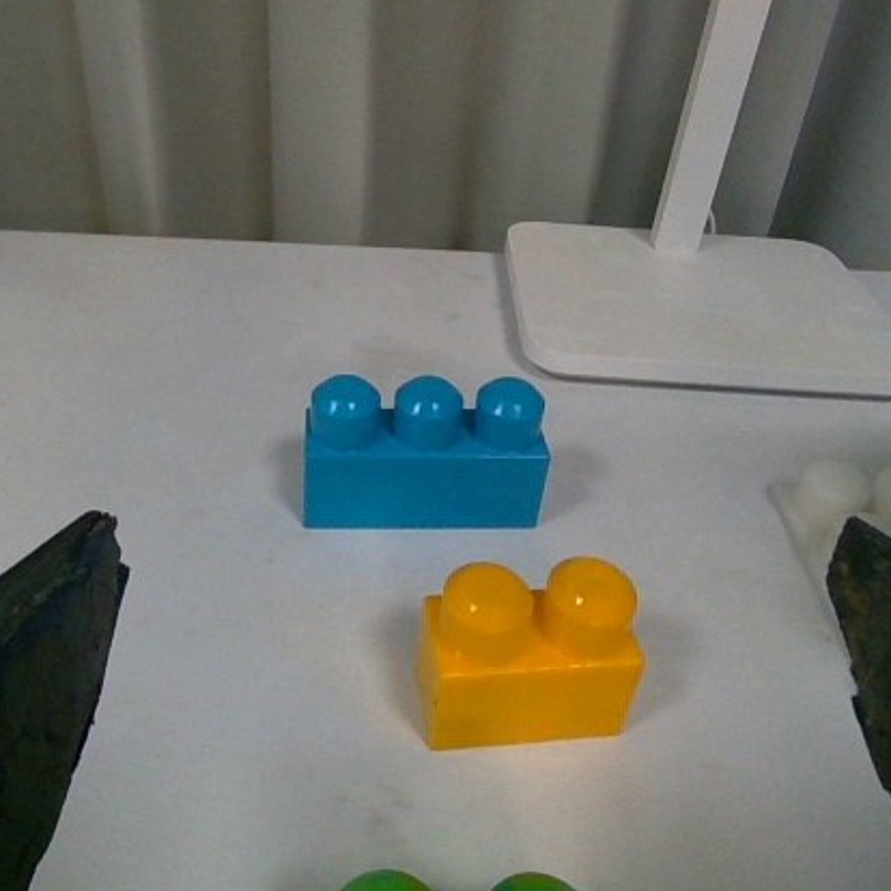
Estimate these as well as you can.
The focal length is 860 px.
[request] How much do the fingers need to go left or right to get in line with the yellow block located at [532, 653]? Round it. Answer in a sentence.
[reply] The lateral move that lines the hand up with the yellow block located at [532, 653] is 3 cm to the right.
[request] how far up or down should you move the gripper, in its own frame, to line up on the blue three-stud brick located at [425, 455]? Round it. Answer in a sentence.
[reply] The up/down move of the end effector in its own frame that lines it up with the blue three-stud brick located at [425, 455] is 12 cm down.
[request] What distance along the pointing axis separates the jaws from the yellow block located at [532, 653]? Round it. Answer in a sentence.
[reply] Moving straight along its axis, the tool tip reaches the level of the yellow block located at [532, 653] after 10 cm.
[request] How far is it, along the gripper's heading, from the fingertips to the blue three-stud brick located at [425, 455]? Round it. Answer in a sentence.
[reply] Measured along the approach axis, the fingertips are short of the blue three-stud brick located at [425, 455] by 20 cm.
